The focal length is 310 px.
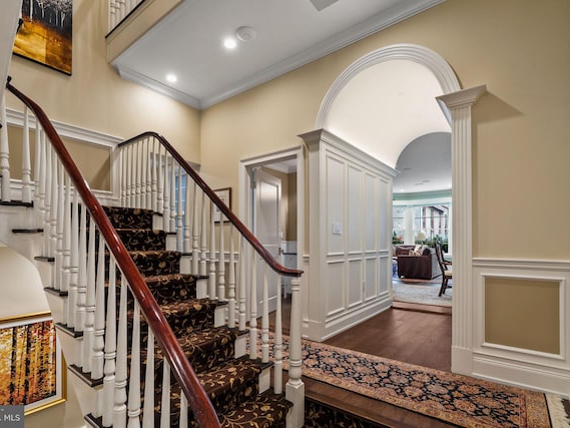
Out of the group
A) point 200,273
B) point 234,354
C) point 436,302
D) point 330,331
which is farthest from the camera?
point 436,302

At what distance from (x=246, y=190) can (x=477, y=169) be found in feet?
8.73

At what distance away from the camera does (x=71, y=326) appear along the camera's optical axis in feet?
5.86

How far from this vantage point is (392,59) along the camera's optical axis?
3.02 m

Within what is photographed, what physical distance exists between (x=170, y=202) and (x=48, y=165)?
1102 millimetres

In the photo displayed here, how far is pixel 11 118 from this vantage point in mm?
2955

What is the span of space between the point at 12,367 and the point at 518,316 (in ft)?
16.7

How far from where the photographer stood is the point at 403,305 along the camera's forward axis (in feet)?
16.6

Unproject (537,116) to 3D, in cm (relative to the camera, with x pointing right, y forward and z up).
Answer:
(183, 230, 71)

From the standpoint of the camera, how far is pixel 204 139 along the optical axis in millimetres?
4720

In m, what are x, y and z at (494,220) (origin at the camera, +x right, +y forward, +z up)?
(1.61, 2.43, -0.05)

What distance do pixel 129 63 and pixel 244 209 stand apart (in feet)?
7.55

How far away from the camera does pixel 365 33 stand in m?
3.16

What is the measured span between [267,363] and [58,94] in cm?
358

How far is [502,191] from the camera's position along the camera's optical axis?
2.40 m

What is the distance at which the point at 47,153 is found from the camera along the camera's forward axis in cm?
217

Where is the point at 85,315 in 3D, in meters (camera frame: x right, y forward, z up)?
(-1.11, 1.67, -0.56)

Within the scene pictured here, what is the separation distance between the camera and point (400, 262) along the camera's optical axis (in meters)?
8.69

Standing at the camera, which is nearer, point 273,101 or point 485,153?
point 485,153

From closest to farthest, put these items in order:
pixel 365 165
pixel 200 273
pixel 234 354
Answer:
pixel 234 354
pixel 200 273
pixel 365 165

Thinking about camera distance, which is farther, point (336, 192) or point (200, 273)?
point (336, 192)

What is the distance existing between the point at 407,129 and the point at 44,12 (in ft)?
15.8
